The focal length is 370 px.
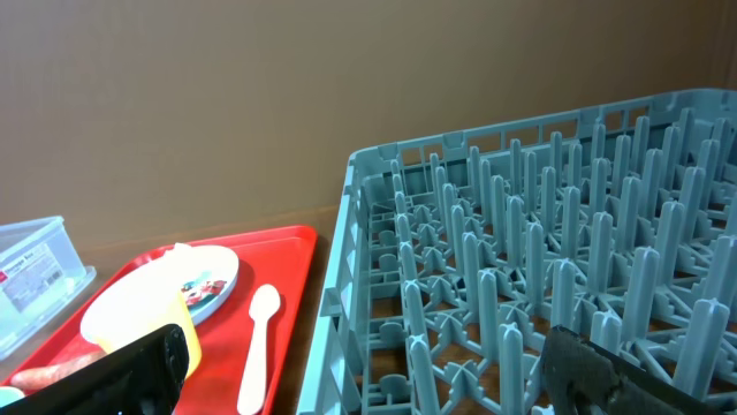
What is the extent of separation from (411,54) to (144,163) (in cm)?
46.4

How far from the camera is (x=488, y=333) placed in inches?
10.93

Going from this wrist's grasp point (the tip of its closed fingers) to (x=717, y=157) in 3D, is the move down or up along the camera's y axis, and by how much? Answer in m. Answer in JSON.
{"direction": "up", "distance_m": 0.088}

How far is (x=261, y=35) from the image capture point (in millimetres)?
526

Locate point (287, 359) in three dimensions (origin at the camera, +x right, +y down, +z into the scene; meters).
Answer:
(-0.073, 0.143, 0.349)

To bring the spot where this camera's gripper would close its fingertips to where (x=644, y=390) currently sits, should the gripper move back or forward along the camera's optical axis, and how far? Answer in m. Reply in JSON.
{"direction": "back", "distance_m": 0.032}

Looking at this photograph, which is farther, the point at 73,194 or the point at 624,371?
the point at 73,194

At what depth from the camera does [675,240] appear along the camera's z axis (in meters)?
0.310

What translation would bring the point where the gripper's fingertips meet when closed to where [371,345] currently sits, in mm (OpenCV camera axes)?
(6, 86, 230)

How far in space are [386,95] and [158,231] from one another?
47.1 cm

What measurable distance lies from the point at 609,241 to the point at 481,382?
0.156m

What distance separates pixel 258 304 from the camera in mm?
413

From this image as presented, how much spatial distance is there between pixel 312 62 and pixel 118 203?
42.5cm

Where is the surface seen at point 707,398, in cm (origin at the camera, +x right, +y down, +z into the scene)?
(21.4, 12.0, 23.2)

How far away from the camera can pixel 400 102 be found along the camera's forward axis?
1.838ft

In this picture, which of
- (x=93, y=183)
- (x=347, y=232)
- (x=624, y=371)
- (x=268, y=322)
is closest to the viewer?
(x=624, y=371)

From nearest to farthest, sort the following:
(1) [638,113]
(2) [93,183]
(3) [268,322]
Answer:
(3) [268,322] < (1) [638,113] < (2) [93,183]

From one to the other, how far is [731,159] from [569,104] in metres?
0.198

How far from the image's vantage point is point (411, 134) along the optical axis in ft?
1.909

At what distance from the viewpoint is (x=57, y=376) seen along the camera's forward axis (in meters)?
0.351

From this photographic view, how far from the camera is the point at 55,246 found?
51.8cm

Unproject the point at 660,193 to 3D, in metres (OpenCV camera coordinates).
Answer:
(0.332, -0.015, 0.416)

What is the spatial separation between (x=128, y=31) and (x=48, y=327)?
0.415m

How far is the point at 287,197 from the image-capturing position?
0.637 m

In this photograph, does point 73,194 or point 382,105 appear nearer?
point 382,105

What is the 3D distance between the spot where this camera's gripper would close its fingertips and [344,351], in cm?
17.9

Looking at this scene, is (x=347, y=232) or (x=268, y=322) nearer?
(x=347, y=232)
